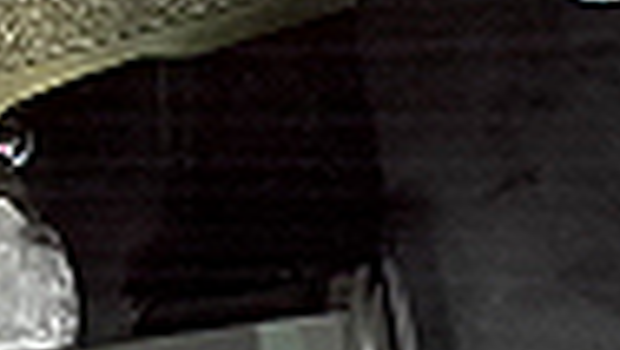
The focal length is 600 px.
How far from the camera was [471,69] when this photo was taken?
1.451 ft

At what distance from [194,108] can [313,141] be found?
133mm

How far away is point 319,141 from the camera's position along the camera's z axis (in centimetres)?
47.7

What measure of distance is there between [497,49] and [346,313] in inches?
8.96

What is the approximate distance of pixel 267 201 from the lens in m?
0.487

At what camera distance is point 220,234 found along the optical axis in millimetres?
497

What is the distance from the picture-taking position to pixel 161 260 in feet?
1.672

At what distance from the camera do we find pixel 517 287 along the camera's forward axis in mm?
400

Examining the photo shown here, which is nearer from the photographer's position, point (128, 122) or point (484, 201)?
point (484, 201)

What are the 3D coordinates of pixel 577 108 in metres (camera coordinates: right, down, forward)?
(0.181, -0.045, 0.413)

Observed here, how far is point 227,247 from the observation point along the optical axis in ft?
1.610

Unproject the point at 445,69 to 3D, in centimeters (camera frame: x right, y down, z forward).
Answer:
(10.0, -7.9, 44.9)

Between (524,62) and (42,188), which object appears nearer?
(524,62)

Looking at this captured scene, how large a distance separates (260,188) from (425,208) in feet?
0.458

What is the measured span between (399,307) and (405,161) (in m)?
0.110

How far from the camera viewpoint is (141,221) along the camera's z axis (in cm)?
52.8

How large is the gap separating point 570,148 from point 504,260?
8.8cm

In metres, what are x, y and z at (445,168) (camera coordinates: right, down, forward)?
(0.096, -0.005, 0.431)

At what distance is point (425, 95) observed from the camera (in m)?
0.449

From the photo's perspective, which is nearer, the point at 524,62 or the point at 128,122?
the point at 524,62

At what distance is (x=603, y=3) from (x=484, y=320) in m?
0.233
